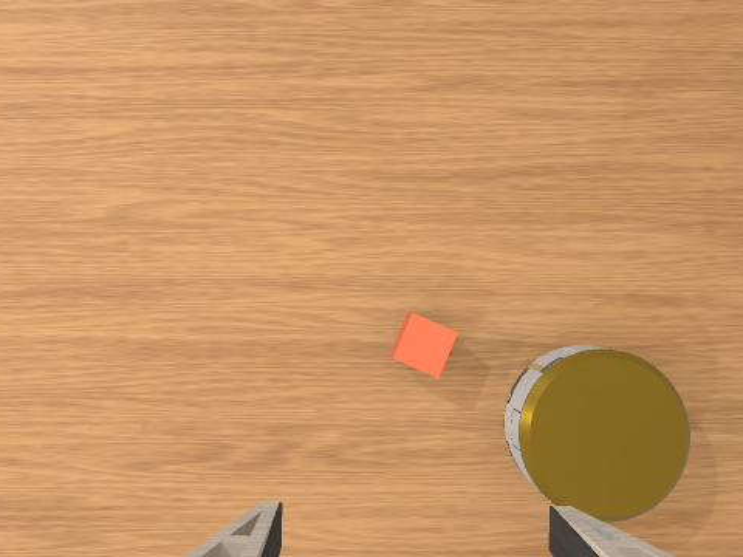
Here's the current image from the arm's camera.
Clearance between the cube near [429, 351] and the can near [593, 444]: 4.3 cm
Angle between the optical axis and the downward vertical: 3°
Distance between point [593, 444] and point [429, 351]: 9.1 cm
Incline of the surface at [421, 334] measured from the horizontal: 0°
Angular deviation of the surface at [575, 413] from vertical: 90°
